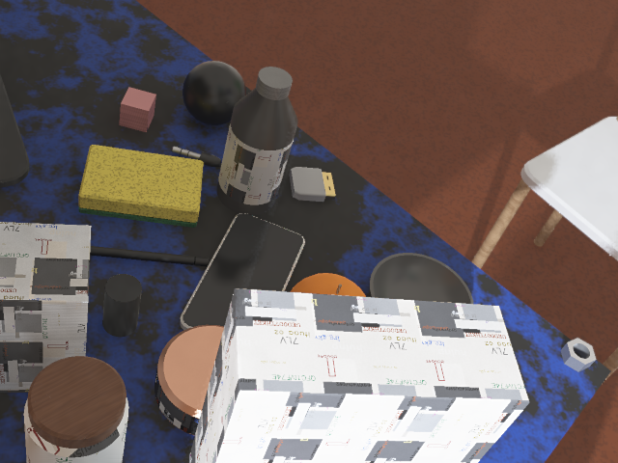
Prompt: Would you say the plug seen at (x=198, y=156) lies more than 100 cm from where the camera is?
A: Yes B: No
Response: B

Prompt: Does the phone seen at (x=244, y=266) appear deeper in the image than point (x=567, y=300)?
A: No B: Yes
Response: A

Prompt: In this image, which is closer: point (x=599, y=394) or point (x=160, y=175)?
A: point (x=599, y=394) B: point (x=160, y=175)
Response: B

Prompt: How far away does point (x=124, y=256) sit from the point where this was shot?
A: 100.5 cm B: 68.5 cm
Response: B

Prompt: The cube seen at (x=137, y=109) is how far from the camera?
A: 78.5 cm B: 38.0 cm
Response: A

